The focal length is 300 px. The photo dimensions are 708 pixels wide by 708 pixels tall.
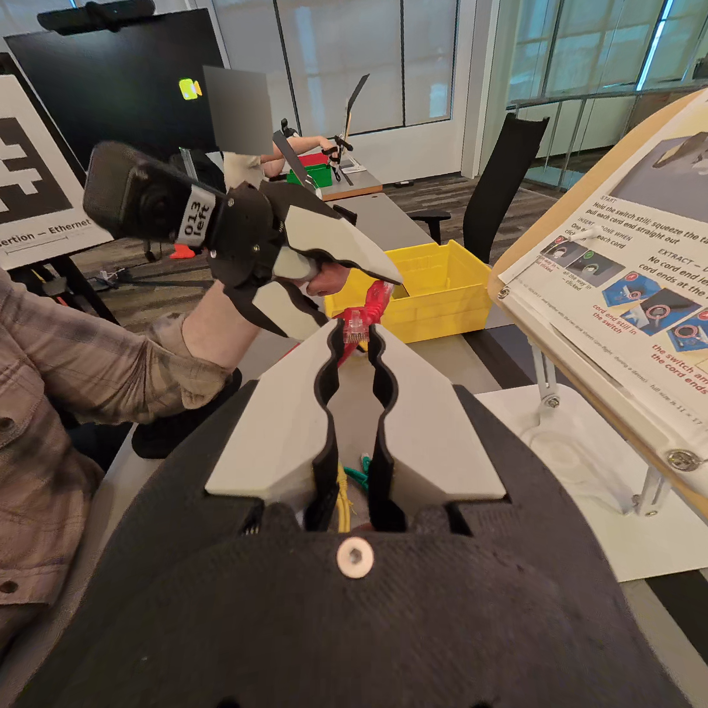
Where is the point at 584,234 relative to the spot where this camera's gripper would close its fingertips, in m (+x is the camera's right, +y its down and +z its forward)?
(0.210, -0.094, 0.119)

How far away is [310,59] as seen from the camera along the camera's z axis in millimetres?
3855

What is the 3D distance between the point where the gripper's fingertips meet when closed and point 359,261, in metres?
0.05

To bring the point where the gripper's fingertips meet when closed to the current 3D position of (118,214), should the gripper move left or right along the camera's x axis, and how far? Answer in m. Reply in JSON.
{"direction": "left", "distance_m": 0.123}

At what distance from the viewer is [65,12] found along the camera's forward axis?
234.6cm

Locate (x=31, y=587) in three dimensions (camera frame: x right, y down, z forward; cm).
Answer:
(-29.7, 21.6, 27.4)

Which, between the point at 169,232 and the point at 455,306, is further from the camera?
the point at 455,306

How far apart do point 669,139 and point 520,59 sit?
5617mm

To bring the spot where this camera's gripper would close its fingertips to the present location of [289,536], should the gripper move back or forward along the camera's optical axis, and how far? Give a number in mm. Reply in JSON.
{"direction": "back", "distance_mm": 100}

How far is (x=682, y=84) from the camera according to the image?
307.6 centimetres

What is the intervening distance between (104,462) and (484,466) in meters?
0.60

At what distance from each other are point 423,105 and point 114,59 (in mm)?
3685

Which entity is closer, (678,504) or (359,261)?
(359,261)

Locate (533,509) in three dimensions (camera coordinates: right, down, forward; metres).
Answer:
(0.037, 0.032, 0.061)

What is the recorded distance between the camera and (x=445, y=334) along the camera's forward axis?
0.54 meters

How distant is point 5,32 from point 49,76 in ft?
5.72

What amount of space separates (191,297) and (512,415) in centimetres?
280.9

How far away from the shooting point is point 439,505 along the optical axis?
63 millimetres

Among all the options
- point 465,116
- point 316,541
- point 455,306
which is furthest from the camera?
point 465,116

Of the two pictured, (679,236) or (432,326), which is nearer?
(679,236)

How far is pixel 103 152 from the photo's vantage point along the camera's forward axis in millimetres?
146

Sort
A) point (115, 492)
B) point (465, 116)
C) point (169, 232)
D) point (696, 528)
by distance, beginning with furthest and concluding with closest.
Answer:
1. point (465, 116)
2. point (115, 492)
3. point (696, 528)
4. point (169, 232)

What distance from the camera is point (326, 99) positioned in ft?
13.53

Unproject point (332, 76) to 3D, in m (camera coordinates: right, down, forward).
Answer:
(-0.294, -3.728, 3.986)

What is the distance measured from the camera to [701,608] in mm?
238

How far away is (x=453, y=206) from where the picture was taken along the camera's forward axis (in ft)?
11.90

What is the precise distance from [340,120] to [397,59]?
100.9cm
